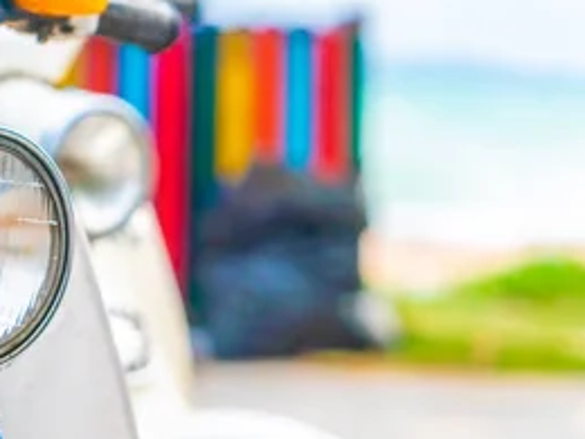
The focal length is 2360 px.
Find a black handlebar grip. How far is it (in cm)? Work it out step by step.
Pixel: (140, 23)
Endpoints: (100, 19), (181, 28)
Size in the image = √((181 − 100)² + (28 − 19)²) = 81 px
Actual size ≈ 6.6 cm
Depth = focal length × actual size ÷ size in the image = 2360 × 6.6 ÷ 81 = 192.3 cm
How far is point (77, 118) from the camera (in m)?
2.02
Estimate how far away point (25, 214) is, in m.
1.51
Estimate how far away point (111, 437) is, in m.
1.75
